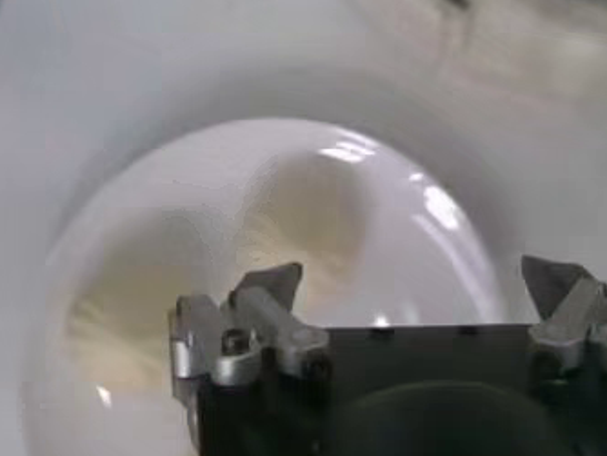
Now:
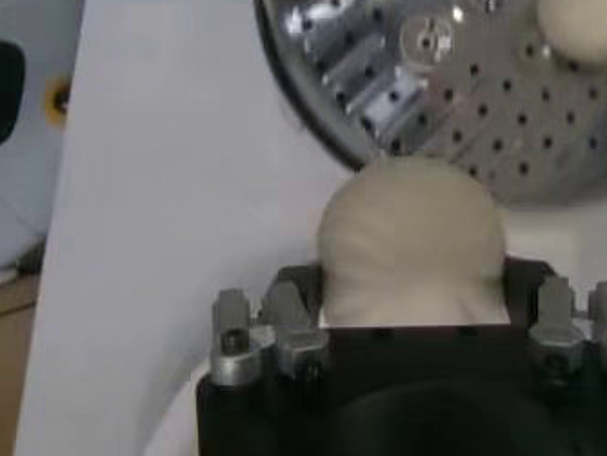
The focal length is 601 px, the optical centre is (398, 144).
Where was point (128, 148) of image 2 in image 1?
out of view
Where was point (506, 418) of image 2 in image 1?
on the gripper
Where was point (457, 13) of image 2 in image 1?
out of view
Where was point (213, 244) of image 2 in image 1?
[198, 32]
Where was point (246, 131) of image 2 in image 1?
out of view
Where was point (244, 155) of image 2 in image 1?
out of view
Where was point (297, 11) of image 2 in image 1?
out of view
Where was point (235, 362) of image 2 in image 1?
on the gripper
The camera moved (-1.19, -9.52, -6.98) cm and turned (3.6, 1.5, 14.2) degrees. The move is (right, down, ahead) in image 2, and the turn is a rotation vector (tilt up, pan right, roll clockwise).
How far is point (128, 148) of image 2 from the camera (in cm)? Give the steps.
In image 1: out of view, so can't triangulate
Depth ≈ 48.5 cm
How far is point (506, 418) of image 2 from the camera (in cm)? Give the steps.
In image 1: it moves with the camera, so can't triangulate
Depth ≈ 13.1 cm
